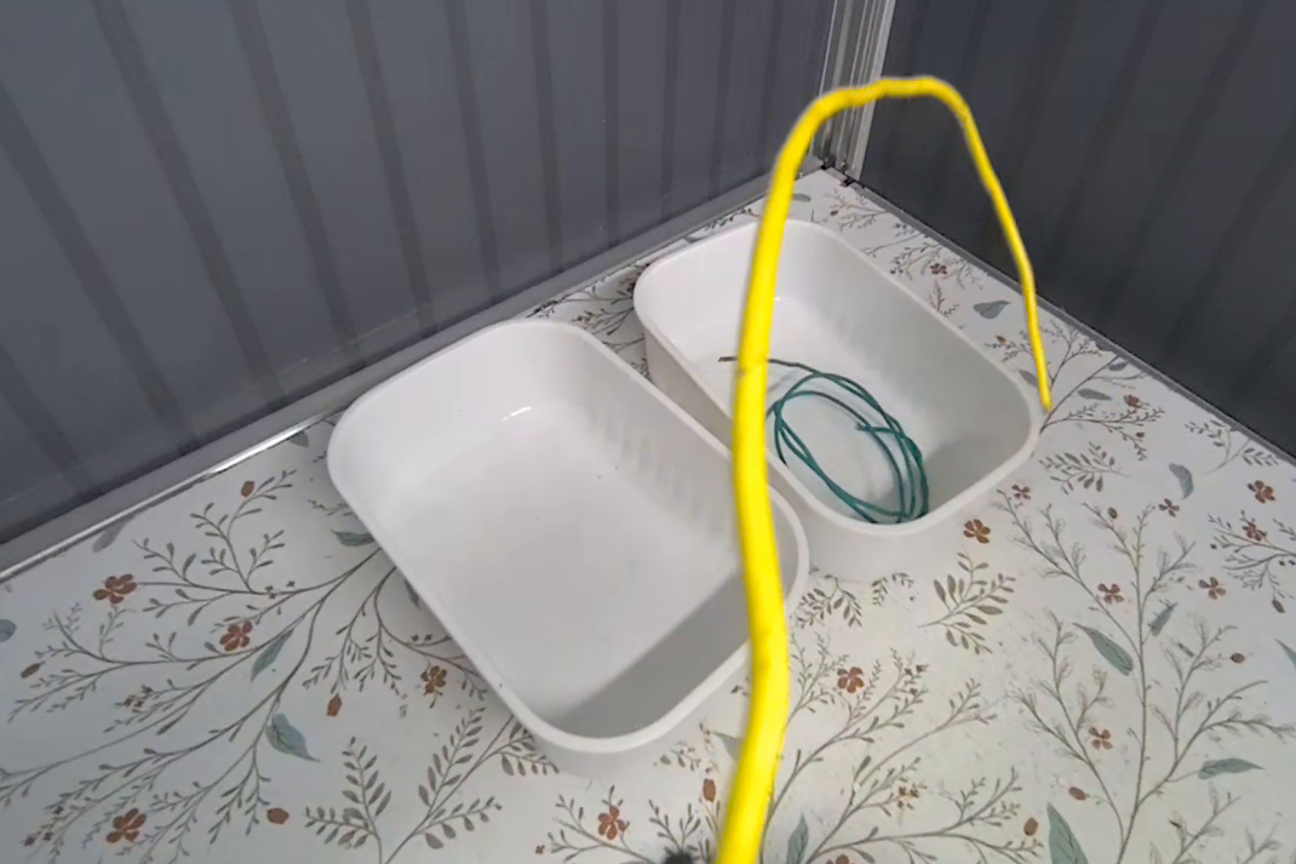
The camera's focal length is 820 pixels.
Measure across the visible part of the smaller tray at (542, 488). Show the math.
Actual size ≈ 16.8 cm
Edges: (442, 624), (699, 425)
Apparent size = √((699 - 442)² + (624 - 425)²) = 325 px
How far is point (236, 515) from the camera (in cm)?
46.9
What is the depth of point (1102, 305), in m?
0.67
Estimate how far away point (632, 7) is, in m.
0.56
